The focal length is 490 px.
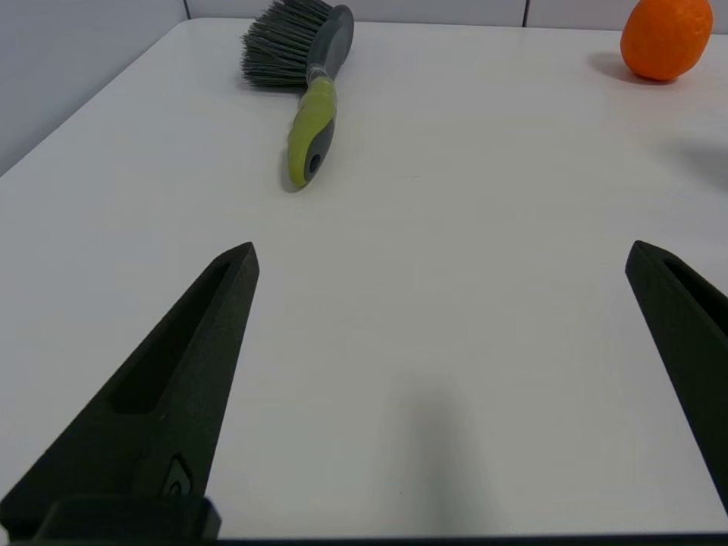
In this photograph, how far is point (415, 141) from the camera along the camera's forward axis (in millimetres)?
379

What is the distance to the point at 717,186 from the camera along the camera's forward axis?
1.036ft

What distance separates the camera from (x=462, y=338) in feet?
0.76

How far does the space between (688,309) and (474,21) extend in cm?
58.7

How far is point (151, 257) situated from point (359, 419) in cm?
16.0

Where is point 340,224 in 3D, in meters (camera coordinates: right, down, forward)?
(-0.014, -0.030, 0.302)

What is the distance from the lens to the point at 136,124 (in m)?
0.42

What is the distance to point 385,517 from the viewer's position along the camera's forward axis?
172 mm

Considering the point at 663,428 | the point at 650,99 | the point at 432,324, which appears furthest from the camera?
the point at 650,99

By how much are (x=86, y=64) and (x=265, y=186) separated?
24.7 centimetres

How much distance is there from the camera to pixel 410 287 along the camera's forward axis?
258 mm

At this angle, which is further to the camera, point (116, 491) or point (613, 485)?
point (613, 485)

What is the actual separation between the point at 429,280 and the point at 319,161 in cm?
12.7

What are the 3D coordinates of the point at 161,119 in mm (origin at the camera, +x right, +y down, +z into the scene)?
(-166, -127, 422)

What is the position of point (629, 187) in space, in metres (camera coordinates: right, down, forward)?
(0.183, -0.059, 0.320)

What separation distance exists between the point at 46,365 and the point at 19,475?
0.05 m

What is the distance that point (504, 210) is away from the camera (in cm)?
30.6

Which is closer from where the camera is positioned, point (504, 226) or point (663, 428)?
point (663, 428)

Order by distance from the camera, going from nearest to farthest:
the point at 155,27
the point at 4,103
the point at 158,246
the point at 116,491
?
the point at 116,491 < the point at 158,246 < the point at 4,103 < the point at 155,27

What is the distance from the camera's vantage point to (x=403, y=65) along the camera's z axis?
50.4cm

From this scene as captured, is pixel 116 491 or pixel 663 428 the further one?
pixel 663 428

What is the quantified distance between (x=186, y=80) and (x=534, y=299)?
40.2 centimetres

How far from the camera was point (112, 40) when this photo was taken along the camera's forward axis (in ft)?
1.60
